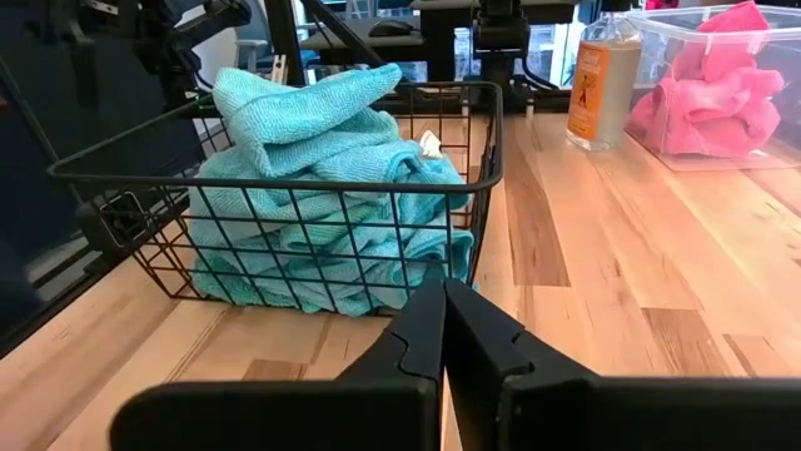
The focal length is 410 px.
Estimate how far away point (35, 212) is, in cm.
190.0
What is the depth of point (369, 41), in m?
1.122
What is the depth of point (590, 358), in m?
0.259
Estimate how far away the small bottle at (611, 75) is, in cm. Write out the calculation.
True span ≈ 7.2 cm
Edge pixels: (576, 68), (633, 80)
Apparent span = √((633 − 576)² + (80 − 68)²) = 58 px
Depth = focal length × true span / apparent span = 410 × 7.2 / 58 = 50.9 cm
